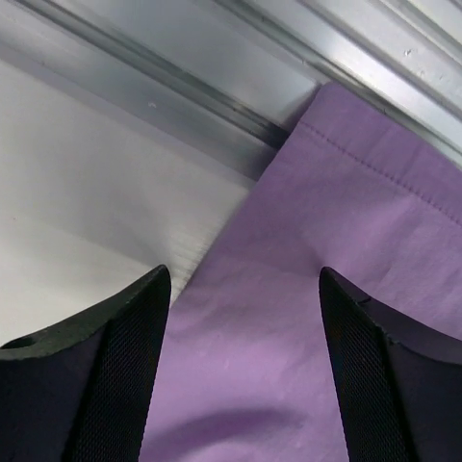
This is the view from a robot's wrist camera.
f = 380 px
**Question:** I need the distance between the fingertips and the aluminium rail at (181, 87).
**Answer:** About 7.3 cm

